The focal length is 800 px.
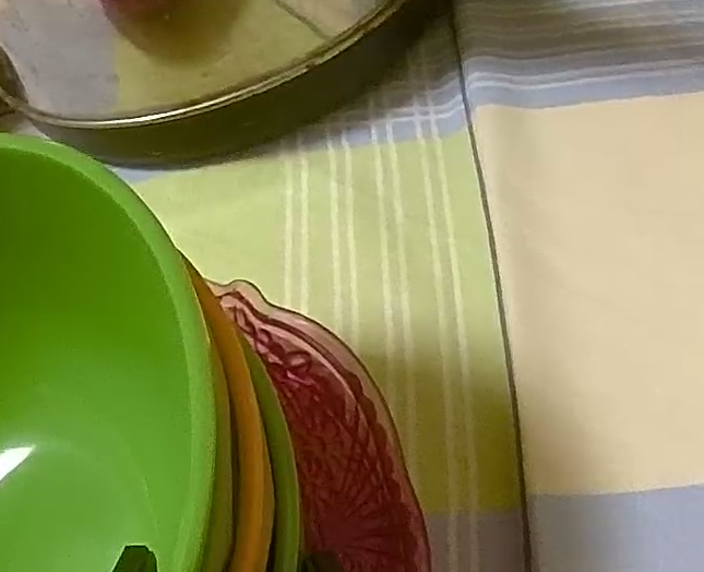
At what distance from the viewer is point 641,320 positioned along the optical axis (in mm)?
244

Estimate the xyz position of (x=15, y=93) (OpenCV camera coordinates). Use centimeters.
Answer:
(-14.3, -8.7, 32.7)

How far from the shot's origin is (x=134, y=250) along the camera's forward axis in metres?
0.130

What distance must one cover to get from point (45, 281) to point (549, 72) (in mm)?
218

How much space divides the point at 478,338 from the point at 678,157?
100mm

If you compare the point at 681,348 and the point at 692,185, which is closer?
the point at 681,348

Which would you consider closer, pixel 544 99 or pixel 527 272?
pixel 527 272

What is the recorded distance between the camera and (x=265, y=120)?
12.40 inches

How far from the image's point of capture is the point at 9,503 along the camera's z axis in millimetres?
174

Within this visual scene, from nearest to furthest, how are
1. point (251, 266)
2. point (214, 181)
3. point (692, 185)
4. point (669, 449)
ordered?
point (669, 449)
point (692, 185)
point (251, 266)
point (214, 181)

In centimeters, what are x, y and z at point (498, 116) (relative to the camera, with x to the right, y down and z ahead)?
(5.6, -6.4, 30.1)

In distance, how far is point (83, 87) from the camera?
0.310m

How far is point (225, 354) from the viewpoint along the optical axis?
0.117 metres

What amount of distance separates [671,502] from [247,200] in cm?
18.9

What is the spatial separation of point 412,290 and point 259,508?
6.63 inches

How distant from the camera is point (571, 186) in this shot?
27.6 centimetres

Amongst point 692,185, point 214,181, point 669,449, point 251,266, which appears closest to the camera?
point 669,449

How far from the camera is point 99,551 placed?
0.537 ft

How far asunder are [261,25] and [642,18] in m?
0.154

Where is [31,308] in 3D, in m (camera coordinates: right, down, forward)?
(-0.069, 0.004, 0.167)

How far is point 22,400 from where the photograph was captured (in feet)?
0.580

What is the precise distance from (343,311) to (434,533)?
8.3cm
